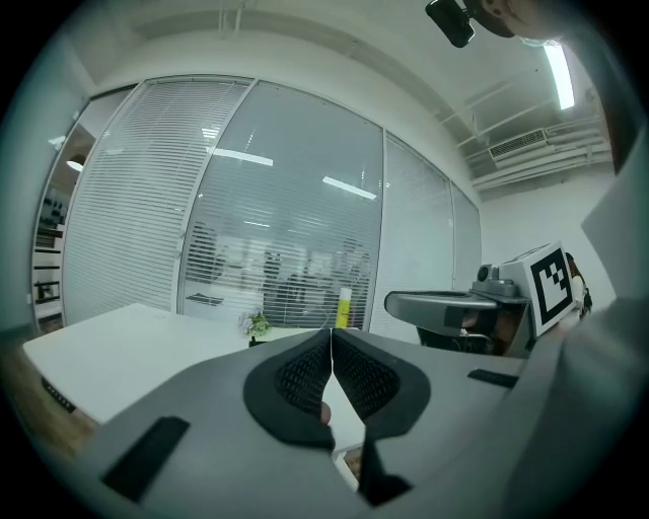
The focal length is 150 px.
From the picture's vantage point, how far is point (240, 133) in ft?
2.13

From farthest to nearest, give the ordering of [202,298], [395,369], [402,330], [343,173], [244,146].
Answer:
1. [402,330]
2. [343,173]
3. [244,146]
4. [202,298]
5. [395,369]

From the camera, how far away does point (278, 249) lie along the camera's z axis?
73.2 centimetres

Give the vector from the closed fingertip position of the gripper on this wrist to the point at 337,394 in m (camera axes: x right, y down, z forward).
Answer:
(0.038, 0.517, 0.397)

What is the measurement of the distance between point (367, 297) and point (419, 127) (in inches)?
77.31

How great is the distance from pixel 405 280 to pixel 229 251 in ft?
3.66

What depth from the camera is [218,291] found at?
2.031ft

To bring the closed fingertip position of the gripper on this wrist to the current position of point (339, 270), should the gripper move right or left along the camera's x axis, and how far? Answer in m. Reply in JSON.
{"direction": "right", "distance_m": 0.066}

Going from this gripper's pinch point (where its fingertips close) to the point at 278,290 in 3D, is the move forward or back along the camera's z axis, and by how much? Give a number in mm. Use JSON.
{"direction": "forward", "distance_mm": 616}

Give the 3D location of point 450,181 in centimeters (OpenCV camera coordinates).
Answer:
(150.0, -91.1, 143.0)

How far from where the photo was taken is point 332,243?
0.84m

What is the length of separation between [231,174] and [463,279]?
2349 millimetres

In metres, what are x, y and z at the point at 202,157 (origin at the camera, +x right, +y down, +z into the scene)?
(-0.633, -0.513, 0.573)

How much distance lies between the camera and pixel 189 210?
1.828ft

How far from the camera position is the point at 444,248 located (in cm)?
127.3

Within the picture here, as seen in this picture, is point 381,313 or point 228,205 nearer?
point 228,205

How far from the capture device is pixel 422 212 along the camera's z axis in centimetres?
115.2

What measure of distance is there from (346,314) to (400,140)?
1513 mm

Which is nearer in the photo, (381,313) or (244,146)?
(244,146)

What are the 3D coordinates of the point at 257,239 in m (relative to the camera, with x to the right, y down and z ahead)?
(-0.331, -0.085, 0.695)

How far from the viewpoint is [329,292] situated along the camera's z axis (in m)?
0.82

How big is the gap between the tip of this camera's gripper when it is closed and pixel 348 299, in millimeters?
638

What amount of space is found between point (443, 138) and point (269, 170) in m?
2.44

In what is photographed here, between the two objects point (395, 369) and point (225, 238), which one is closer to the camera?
point (395, 369)

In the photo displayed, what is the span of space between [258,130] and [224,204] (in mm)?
488

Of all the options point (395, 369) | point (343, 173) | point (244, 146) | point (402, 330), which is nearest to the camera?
point (395, 369)

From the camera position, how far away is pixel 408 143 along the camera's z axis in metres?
1.13
